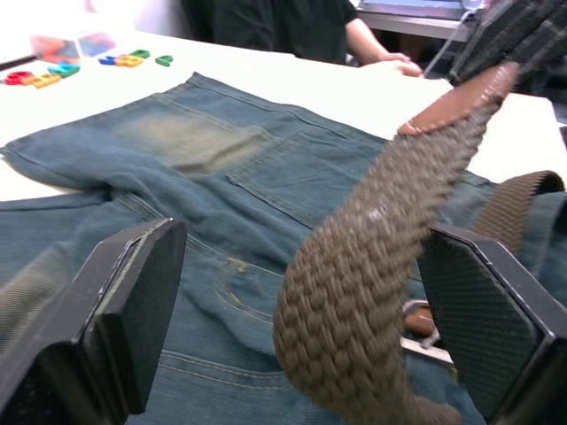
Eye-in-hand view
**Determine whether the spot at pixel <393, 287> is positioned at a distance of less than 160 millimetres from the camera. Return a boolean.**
true

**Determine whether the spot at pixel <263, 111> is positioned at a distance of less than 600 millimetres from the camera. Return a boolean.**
true

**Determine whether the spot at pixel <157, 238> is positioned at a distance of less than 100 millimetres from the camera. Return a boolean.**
true

